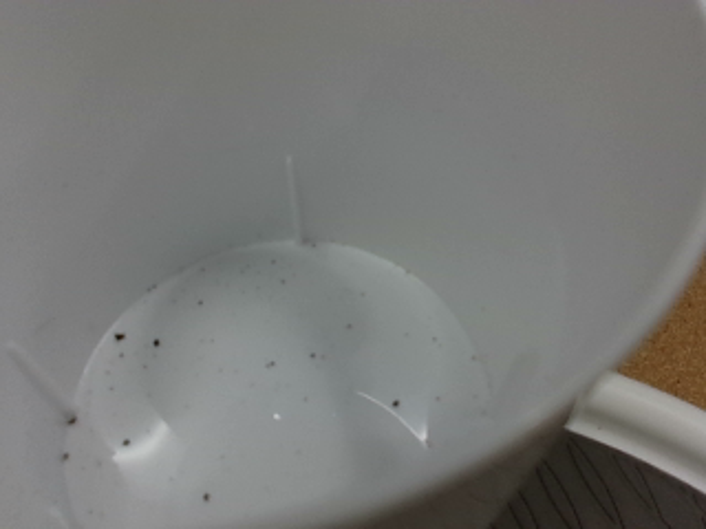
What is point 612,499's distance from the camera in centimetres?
16.1

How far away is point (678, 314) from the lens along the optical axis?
42.1cm

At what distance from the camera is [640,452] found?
0.167m

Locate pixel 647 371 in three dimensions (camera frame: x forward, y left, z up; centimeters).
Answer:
(39.2, -16.3, -6.2)

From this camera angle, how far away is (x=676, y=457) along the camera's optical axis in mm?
164

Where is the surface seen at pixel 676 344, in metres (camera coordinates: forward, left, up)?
(0.405, -0.186, -0.048)

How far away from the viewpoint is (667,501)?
160 millimetres

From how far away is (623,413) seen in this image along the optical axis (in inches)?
6.59

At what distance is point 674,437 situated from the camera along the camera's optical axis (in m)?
0.164

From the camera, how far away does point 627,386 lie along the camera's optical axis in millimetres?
169

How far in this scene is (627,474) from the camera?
0.164m
